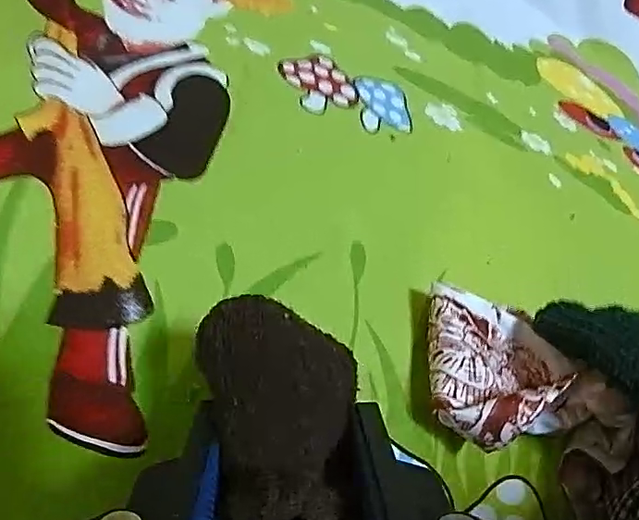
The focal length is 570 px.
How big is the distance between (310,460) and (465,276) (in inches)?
5.12

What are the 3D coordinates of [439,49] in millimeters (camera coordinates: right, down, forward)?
(71, -122, 311)

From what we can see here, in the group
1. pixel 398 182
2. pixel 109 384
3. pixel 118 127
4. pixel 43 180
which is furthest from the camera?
pixel 398 182

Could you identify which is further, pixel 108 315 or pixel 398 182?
pixel 398 182

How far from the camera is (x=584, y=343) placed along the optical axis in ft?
0.544

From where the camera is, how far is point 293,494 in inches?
3.87

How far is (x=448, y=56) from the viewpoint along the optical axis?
30.9cm

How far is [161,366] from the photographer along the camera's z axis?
14.9 cm

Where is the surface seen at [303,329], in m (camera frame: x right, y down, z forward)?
(-0.003, 0.015, 0.121)

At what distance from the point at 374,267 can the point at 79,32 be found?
14.2cm

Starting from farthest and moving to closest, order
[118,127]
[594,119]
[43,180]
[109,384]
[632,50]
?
1. [632,50]
2. [594,119]
3. [118,127]
4. [43,180]
5. [109,384]

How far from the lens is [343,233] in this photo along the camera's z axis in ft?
0.658

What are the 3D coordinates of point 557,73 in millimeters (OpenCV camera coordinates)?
(172, -134, 371)

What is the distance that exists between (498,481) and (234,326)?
0.109m

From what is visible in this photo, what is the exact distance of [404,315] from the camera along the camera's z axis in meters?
0.190

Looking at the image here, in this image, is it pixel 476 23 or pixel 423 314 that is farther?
pixel 476 23

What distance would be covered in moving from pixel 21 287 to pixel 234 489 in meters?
0.086

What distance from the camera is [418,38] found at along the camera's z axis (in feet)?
1.010

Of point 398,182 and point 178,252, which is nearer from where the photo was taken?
point 178,252

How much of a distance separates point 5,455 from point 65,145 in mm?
102

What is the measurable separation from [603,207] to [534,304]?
109 mm

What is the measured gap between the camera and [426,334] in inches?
7.43

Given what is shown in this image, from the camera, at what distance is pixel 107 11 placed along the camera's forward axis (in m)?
0.207
